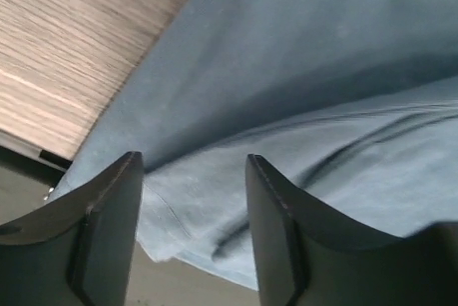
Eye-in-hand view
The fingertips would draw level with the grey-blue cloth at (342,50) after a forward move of 3.1 centimetres.
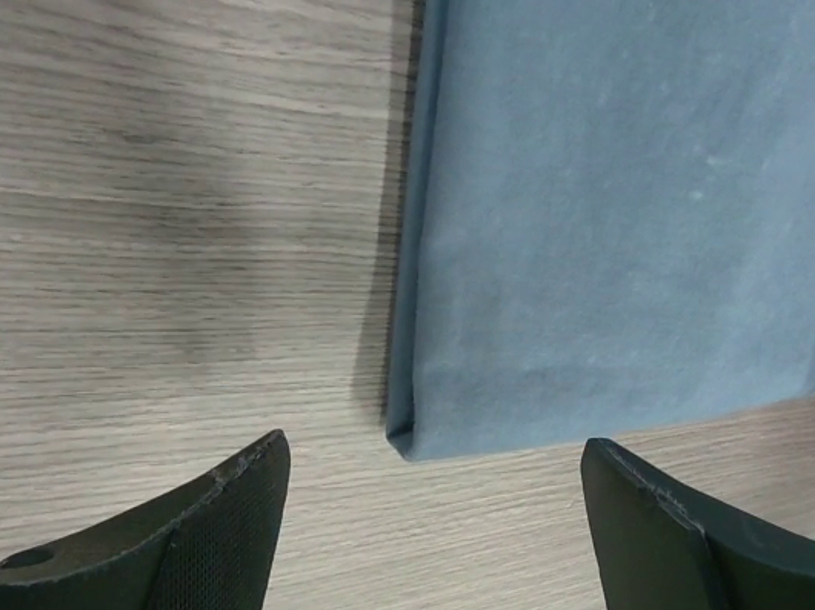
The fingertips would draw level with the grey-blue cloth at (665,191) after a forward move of 8.1 centimetres.
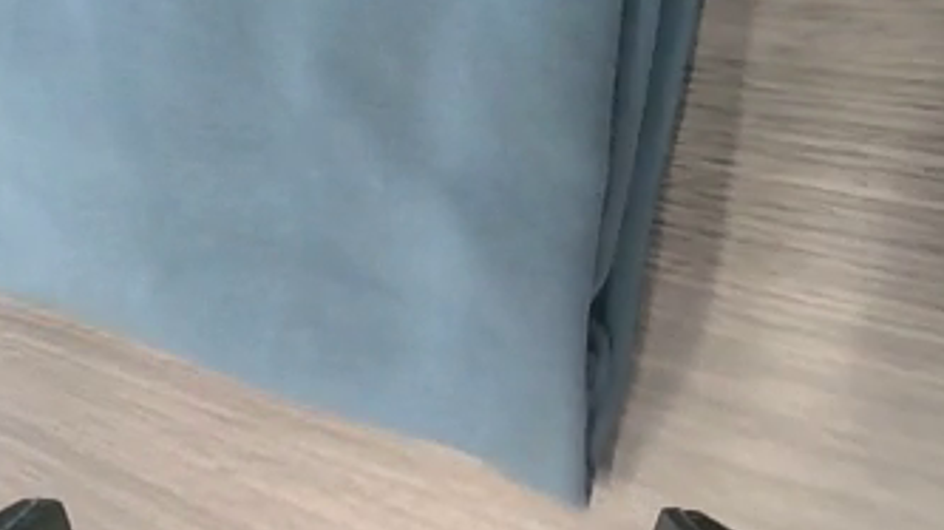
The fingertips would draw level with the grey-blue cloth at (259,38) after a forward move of 12.9 centimetres.
